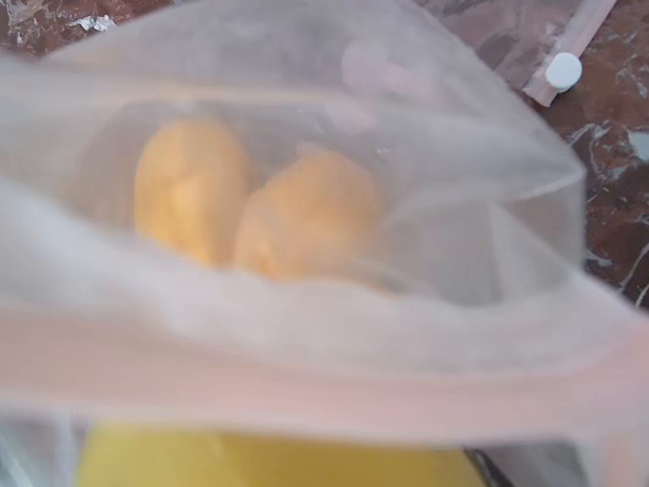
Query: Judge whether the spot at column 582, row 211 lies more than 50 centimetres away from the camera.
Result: No
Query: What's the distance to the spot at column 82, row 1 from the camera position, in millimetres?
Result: 312 millimetres.
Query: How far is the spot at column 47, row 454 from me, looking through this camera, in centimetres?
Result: It's roughly 28 centimetres from the lens.
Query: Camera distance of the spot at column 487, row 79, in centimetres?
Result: 22 centimetres.
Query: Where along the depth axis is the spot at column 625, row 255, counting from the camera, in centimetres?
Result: The depth is 20 centimetres.
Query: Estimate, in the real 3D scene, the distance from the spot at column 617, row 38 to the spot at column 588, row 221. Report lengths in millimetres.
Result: Somewhere around 84 millimetres.
